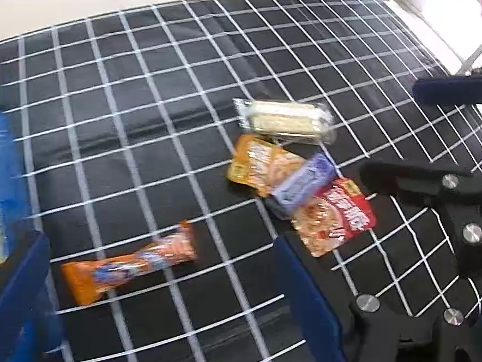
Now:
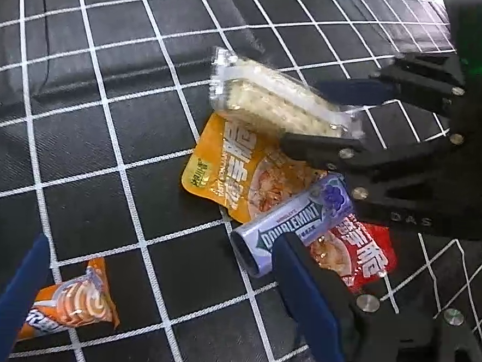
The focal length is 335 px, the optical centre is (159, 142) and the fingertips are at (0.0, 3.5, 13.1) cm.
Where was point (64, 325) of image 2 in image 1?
[167, 263]
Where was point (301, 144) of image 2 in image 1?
[299, 148]
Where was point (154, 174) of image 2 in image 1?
[209, 174]
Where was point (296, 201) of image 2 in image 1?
[300, 171]
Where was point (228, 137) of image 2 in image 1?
[252, 149]
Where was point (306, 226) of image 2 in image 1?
[308, 184]
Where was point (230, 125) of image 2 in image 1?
[253, 142]
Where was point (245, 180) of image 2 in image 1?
[266, 173]
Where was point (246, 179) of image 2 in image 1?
[266, 173]
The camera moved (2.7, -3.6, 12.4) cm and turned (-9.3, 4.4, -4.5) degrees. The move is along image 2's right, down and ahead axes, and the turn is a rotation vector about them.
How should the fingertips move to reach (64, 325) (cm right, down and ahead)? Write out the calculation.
Match in image 1: (167, 263)
Lens distortion: too large to triangulate
Estimated depth ≈ 13.8 cm
Right of the camera ≈ -4.5 cm
Down from the camera ≈ 8.7 cm
From the fingertips = (right, down, depth) - fingertips = (-4.5, 8.7, 13.8) - (0.0, 3.5, 13.1) = (-4.5, 5.2, 0.7) cm
Would closing now pinch that exact spot? no
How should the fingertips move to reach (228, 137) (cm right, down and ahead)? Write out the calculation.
Match in image 1: (252, 149)
Lens distortion: small
With the camera's turn undone = (252, 149) rotated by (9.3, -4.4, 4.5) degrees = (227, 101)
Disparity in y = 101 - 137 = -36 px
Pixels from centre = 101 - 142 = -41 px
Depth = (focal length · move down - pixels from centre · move ahead) / disparity = (335 · (-3.6) - (-41) · 12.4) / (-36) = (-1206 - (-508.4)) / (-36) = -697.6 / (-36) = 19.4 cm
Right of the camera = (x - centre x) · depth / focal length = (228 - 159) · 19.4 / 335 = 4.0 cm
Down from the camera = (y - centre y) · depth / focal length = (137 - 142) · 19.4 / 335 = -0.3 cm
From the fingertips = (right, down, depth) - fingertips = (4.0, -0.3, 19.4) - (0.0, 3.5, 13.1) = (4.0, -3.8, 6.3) cm
Would closing now pinch that exact spot? no
